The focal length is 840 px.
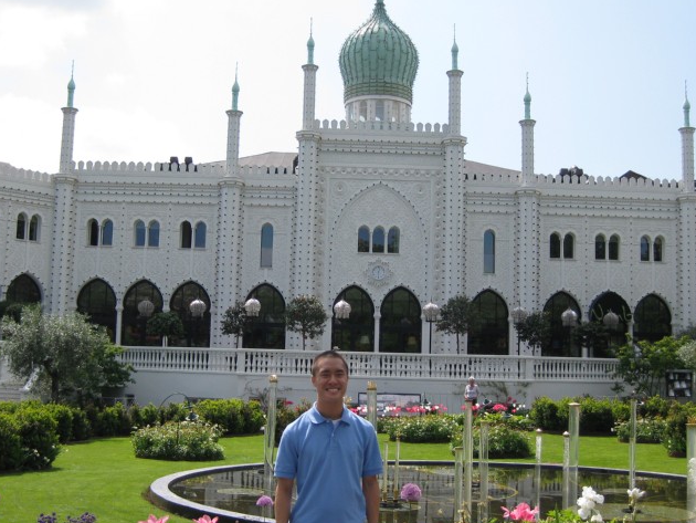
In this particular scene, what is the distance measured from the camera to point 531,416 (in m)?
25.8

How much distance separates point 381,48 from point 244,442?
27.9 m

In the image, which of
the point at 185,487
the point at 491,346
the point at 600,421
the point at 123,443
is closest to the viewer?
the point at 185,487

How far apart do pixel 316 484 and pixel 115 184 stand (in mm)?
38245

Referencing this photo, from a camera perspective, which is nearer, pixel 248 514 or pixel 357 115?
pixel 248 514

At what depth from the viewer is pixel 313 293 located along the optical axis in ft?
128

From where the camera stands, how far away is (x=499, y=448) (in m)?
20.0

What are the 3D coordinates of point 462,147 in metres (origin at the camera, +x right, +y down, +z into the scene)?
(5.42, -5.39, 40.17)

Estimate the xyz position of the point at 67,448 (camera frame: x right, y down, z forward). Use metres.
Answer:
(-6.53, 4.36, 19.51)

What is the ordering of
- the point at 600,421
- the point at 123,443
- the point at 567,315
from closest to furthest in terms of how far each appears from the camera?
the point at 123,443 < the point at 600,421 < the point at 567,315

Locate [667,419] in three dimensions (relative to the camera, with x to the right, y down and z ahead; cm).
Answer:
(799, 395, 2101)

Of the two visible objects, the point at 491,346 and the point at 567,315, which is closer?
the point at 567,315

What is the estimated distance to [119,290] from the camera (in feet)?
133

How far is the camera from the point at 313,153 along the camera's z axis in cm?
4018

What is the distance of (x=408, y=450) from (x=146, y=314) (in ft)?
72.0

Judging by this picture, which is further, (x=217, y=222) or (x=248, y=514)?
(x=217, y=222)

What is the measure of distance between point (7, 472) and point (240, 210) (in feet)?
86.8

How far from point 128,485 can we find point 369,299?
87.1 ft

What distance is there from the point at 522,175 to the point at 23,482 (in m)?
31.6

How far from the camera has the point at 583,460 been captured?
18.7 metres

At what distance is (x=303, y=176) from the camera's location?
4002 centimetres

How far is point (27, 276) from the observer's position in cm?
4018

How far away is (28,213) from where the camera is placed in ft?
132
